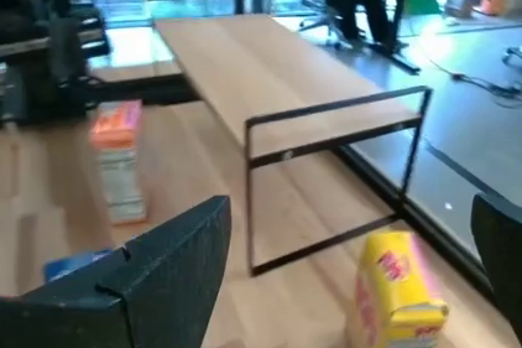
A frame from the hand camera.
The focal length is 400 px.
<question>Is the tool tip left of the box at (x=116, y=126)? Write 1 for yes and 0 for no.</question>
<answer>0</answer>
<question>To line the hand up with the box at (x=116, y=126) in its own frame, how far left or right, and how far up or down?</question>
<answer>left: 218mm, then down: 73mm</answer>
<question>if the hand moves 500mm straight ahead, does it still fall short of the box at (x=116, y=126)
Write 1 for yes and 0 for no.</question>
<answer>0</answer>
